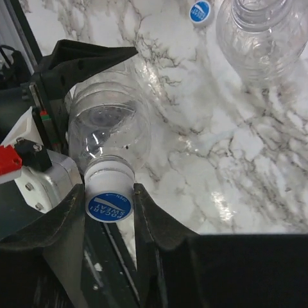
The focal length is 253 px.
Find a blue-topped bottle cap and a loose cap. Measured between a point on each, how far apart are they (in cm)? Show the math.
Blue-topped bottle cap: at (110, 207), depth ≈ 14.0 cm
Loose cap: at (199, 11), depth ≈ 32.6 cm
Gap across the image ≈ 24.3 cm
Depth gap = 32.6 − 14.0 = 18.6 cm
Total distance = √(gap across the image² + depth gap²) = √(24.3² + 18.6²) = 30.6 cm
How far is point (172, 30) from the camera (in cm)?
36.3
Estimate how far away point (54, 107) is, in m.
0.20
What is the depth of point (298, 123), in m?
0.30
